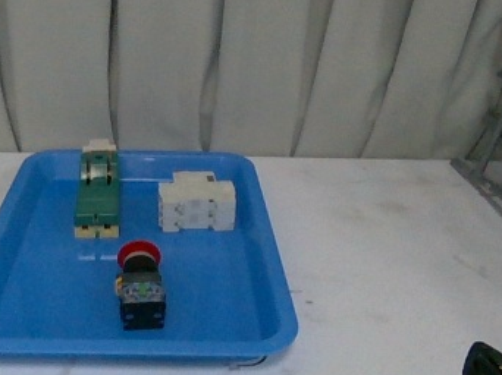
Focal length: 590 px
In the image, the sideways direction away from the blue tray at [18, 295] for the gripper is right.
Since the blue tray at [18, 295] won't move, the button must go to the left in the image to meet it.
